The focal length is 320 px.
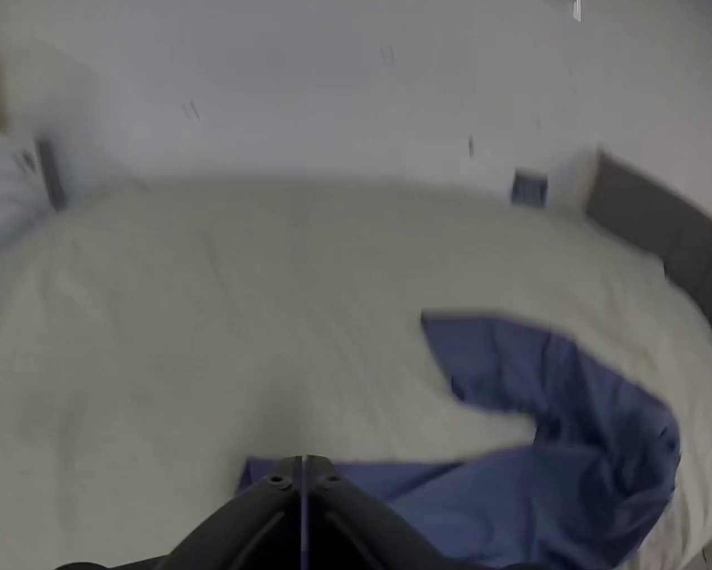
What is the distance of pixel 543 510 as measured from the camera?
22.8cm

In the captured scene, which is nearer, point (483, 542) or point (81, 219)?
point (483, 542)

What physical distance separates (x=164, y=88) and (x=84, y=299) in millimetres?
852

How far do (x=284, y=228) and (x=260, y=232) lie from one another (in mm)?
50

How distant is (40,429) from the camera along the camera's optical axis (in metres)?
0.20

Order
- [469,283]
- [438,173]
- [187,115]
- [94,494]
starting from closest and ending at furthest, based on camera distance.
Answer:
[94,494], [469,283], [187,115], [438,173]

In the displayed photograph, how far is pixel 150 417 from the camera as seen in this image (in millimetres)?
250

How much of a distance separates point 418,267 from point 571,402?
0.32 metres

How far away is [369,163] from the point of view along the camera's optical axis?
1.07 metres

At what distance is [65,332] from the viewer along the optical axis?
30.7cm

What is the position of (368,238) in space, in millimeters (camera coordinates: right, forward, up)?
(24, 612, 89)

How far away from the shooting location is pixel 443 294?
1.614 feet

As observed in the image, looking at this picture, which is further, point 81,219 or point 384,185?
point 384,185

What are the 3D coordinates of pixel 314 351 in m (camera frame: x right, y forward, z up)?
(-0.047, 0.358, -0.076)

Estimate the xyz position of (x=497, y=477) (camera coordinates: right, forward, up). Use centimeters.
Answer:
(14.5, 25.4, -17.8)

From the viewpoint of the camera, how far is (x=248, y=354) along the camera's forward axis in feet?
1.11

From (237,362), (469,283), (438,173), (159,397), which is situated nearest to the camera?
(159,397)

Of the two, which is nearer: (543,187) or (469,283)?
(469,283)

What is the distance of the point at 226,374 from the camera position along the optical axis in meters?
0.31

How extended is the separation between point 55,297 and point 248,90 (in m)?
0.85

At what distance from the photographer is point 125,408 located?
24.9 centimetres

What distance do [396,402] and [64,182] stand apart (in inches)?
57.17

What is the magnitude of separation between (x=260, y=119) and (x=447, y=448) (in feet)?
3.42
